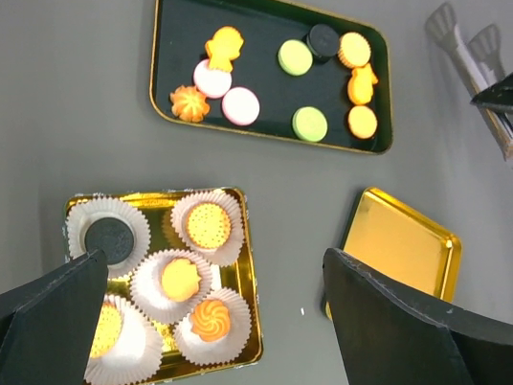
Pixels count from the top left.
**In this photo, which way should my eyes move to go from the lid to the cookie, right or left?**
Left.

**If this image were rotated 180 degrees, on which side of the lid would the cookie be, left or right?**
Right.

